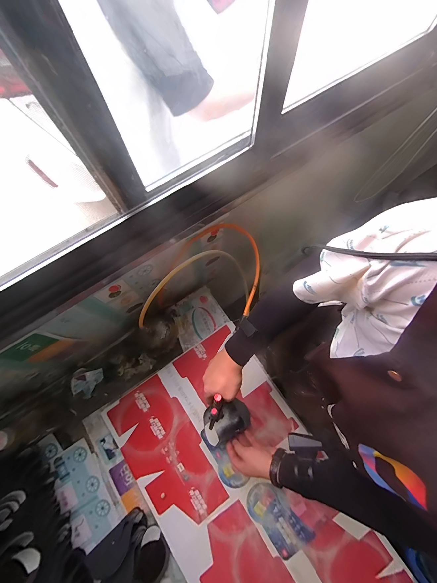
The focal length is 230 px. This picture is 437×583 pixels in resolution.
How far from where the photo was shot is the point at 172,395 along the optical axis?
69.9 centimetres

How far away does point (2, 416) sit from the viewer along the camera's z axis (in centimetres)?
68.4

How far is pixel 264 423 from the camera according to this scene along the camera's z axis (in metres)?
0.678

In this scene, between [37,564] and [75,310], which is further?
[37,564]

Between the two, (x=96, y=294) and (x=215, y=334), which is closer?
(x=96, y=294)

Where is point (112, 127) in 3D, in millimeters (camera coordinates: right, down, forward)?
(-128, -197, 276)

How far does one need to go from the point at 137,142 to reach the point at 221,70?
0.323 metres

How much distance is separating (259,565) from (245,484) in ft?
0.611

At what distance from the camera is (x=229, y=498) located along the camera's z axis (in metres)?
0.631

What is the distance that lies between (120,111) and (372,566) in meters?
1.453

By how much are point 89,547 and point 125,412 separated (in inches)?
13.21

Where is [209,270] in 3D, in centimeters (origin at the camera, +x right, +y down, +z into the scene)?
(-3.1, -6.7, 74.6)

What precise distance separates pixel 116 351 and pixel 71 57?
2.163 ft

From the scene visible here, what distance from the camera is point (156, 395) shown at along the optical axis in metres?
0.697

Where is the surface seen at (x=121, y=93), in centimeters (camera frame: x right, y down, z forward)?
(-27.9, -56.6, 65.9)

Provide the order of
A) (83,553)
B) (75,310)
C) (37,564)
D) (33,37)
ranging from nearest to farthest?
1. (33,37)
2. (75,310)
3. (37,564)
4. (83,553)

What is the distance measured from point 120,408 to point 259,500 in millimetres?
466

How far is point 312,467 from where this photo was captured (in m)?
0.463

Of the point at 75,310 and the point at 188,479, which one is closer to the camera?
the point at 75,310

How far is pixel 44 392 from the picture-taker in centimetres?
72.1

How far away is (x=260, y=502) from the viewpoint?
0.631 meters

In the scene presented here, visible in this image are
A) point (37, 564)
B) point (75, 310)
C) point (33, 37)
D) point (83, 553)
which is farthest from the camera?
point (83, 553)

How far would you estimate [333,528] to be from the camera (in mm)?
623
